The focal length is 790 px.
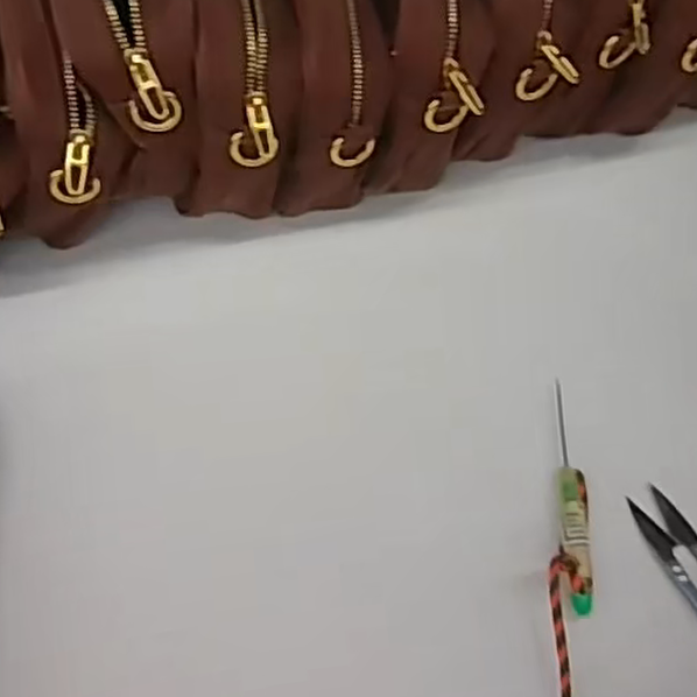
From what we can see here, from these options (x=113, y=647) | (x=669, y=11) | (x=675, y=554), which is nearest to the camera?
(x=675, y=554)

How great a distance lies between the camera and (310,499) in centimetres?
55.2

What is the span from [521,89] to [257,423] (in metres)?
0.28

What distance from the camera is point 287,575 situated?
0.54 m

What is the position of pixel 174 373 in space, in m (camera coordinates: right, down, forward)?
(-0.117, 0.018, 0.545)

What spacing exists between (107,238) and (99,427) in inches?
4.86

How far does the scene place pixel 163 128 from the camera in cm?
39.2

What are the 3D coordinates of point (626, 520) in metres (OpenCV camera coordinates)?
(0.134, 0.083, 0.374)

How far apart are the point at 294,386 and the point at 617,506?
0.25 meters

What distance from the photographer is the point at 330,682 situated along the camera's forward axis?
528mm

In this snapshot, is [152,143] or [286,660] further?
[286,660]

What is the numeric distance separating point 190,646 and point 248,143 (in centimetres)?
32.8

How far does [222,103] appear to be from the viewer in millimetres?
393

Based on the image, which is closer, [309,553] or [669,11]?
[669,11]

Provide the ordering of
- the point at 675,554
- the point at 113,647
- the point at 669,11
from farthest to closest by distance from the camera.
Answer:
the point at 113,647, the point at 669,11, the point at 675,554

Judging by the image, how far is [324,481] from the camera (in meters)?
0.55

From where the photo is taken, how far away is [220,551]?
0.54m

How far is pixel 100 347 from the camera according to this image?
0.53m

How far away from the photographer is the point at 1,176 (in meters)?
0.41

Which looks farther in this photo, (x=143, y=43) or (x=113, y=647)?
(x=113, y=647)

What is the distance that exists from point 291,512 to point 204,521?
5.9 cm

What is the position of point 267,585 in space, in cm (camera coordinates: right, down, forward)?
(-5.5, 16.2, 54.0)

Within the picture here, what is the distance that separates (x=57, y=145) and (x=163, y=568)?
28.1 cm
